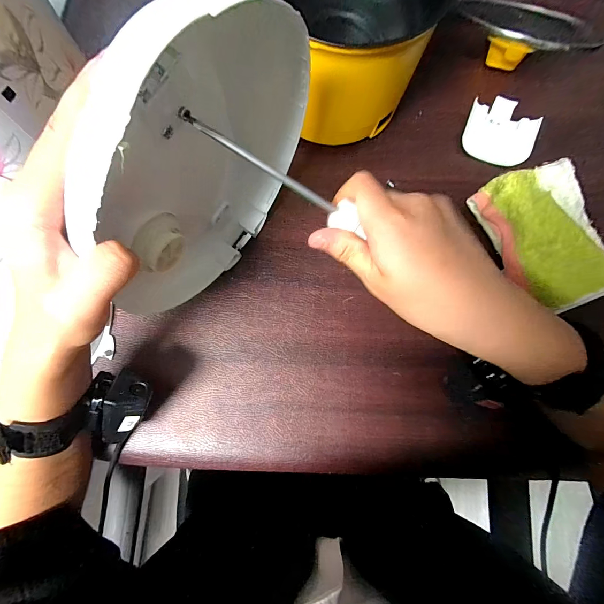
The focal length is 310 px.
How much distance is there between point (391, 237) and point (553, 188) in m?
0.285

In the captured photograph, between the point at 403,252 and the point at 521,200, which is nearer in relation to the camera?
the point at 403,252

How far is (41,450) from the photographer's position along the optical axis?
200 millimetres

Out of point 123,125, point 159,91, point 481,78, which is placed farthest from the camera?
point 481,78

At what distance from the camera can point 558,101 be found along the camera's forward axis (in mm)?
451

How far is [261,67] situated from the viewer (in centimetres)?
21.4

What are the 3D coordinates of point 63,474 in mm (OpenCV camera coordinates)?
(-197, 143, 237)

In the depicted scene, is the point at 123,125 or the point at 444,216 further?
the point at 444,216

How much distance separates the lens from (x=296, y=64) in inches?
8.84

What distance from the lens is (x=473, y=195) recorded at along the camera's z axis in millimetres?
363

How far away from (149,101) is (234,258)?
0.602ft

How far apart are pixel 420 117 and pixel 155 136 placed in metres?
0.339

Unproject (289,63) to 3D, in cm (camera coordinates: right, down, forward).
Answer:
(-1.0, -16.1, 22.1)

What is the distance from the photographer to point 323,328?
1.072ft

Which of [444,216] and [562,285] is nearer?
[444,216]

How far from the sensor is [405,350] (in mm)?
325

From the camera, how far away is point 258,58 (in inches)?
8.11

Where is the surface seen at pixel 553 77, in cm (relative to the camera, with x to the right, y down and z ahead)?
(31.7, -28.2, 42.7)

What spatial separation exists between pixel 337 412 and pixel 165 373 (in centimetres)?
18.0

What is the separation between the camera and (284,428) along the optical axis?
30.2 centimetres

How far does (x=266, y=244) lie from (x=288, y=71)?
0.504ft

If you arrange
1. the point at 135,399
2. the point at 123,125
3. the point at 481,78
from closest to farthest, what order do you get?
1. the point at 123,125
2. the point at 135,399
3. the point at 481,78
